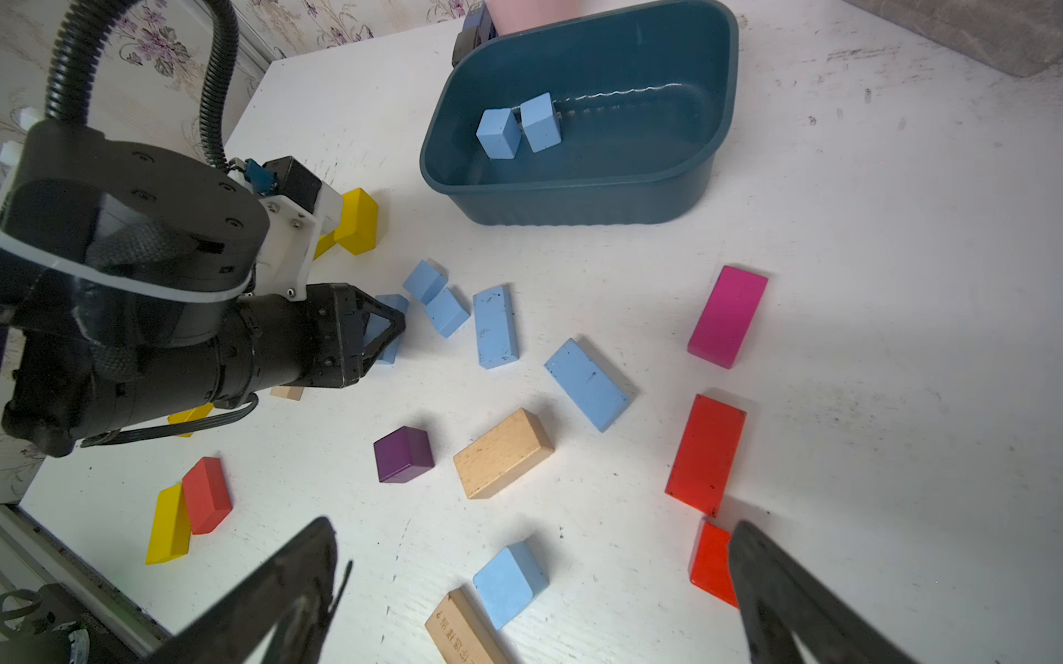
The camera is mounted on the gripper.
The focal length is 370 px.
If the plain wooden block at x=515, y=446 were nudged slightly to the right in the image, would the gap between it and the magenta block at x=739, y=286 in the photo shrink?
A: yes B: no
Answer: A
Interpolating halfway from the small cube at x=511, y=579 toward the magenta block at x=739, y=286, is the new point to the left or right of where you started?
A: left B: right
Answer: B
